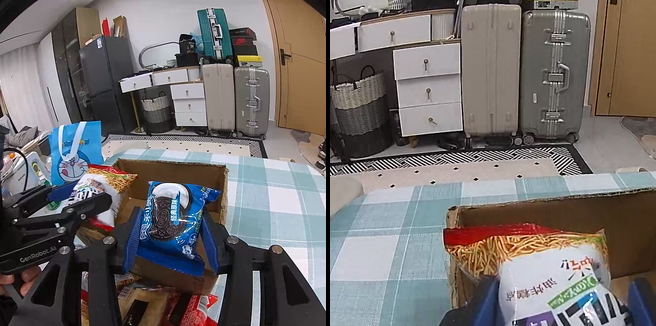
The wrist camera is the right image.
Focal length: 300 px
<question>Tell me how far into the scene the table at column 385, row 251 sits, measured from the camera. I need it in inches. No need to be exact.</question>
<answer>16 in</answer>
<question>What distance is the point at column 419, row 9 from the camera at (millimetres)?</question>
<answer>1755 mm</answer>
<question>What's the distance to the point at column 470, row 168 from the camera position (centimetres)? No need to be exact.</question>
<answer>175 cm</answer>
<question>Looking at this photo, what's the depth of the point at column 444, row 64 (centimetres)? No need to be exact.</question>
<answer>183 cm</answer>
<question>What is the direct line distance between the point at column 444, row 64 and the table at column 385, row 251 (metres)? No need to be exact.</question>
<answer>1.61 m</answer>
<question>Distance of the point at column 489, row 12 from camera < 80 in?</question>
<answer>yes</answer>
